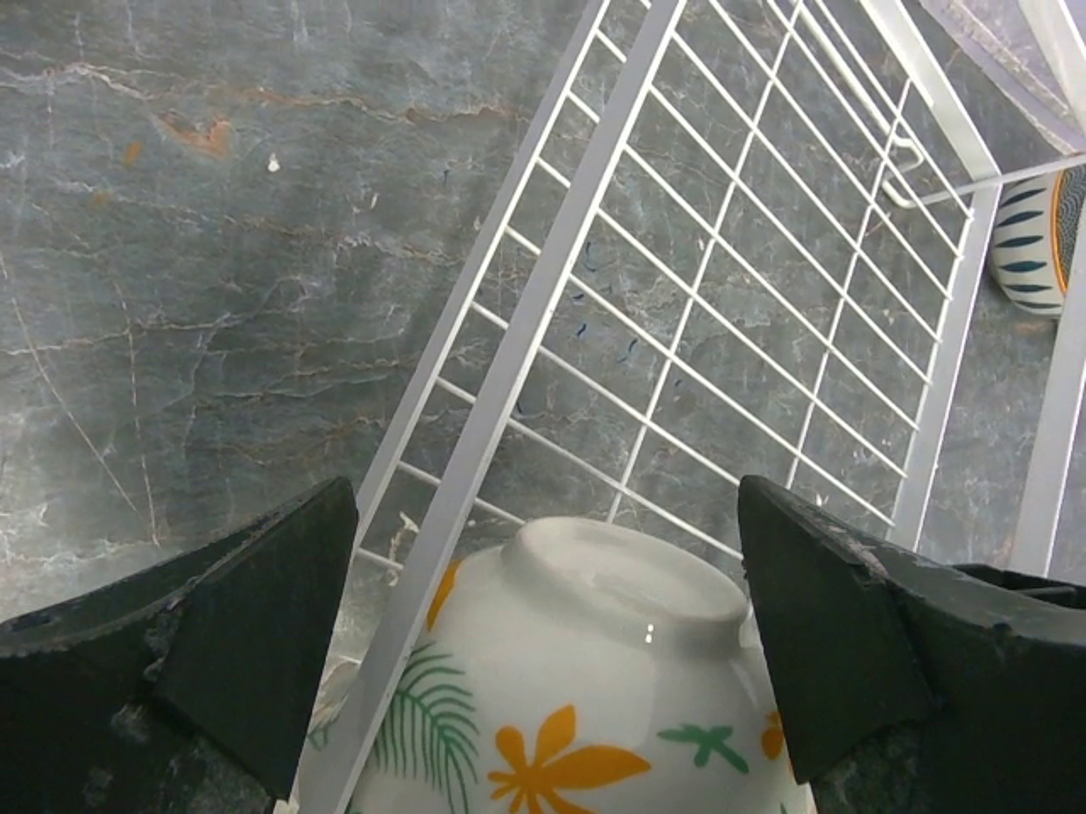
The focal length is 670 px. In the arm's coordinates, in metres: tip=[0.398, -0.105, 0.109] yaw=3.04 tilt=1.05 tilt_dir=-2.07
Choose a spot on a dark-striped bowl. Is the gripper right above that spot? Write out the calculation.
Dark-striped bowl: pixel (1032, 238)
Where the gripper would land: (393, 473)
Offset right in the image ≈ 0.418 m
Offset up in the image ≈ 0.138 m
Image right, in the arm's axes = (cos(yaw), sin(yaw)) = (cos(3.04), sin(3.04)) = (-0.995, 0.101)
Image up, in the arm's axes = (-sin(yaw), cos(yaw)) = (-0.101, -0.995)
Move = offset right · image right + offset up · image up = 0.418 · (-0.995, 0.101) + 0.138 · (-0.101, -0.995) = (-0.430, -0.095) m
Goal = tip + move = (0.398, -0.105) + (-0.430, -0.095) = (-0.032, -0.200) m
Length of the move = √((-0.430)² + (-0.095)²) = 0.440 m
Lined up (within 0.02 m)? 0.440 ≥ 0.02, so no
